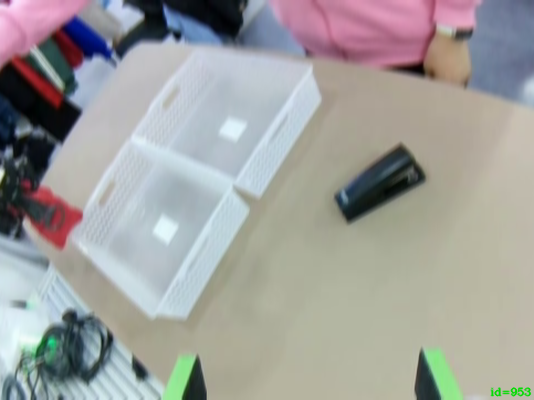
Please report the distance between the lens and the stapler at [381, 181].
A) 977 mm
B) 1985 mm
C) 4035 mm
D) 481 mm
D) 481 mm
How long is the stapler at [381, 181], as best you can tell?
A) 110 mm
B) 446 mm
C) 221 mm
A) 110 mm
